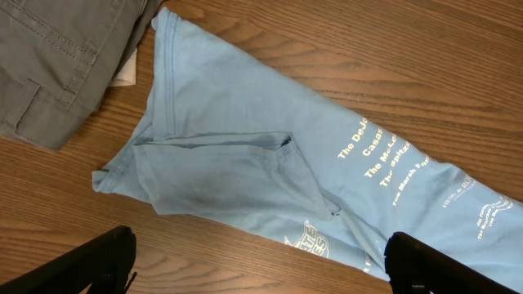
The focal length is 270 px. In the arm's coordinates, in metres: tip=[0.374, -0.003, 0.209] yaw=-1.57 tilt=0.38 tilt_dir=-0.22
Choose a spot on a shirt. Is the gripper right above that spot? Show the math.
Shirt: pixel (245, 163)
Spot straight below the gripper: (245, 161)
Gap right in the picture ≈ 0.000 m
Gap up in the picture ≈ -0.003 m
Picture right, in the arm's axes = (cos(yaw), sin(yaw)) = (cos(-1.57), sin(-1.57)) = (0.001, -1.000)
Picture up, in the arm's axes = (-sin(yaw), cos(yaw)) = (1.000, 0.001)
Move = gap right · picture right + gap up · picture up = 0.000 · (0.001, -1.000) + (-0.003) · (1.000, 0.001) = (-0.003, 0.000) m
Target = tip + move = (0.374, -0.003) + (-0.003, 0.000) = (0.371, -0.003) m
Length of the move = √((-0.003)² + 0.000²) = 0.003 m
Lined up (within 0.02 m)? 0.003 < 0.02, so yes
